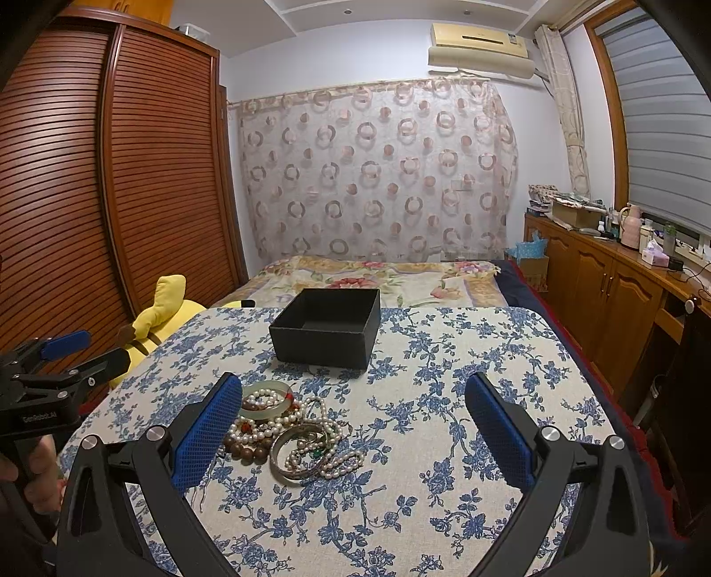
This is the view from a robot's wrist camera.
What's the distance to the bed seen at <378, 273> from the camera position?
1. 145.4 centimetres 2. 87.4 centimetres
1

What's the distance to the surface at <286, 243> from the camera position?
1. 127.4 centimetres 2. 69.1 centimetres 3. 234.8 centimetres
3

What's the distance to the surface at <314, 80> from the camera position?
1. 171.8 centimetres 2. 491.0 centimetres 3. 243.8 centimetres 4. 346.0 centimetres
1

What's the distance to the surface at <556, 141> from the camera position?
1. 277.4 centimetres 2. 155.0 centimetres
2

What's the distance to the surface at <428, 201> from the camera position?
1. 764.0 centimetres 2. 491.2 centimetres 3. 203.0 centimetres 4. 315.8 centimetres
3

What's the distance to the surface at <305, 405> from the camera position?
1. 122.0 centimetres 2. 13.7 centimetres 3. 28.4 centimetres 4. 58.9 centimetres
3

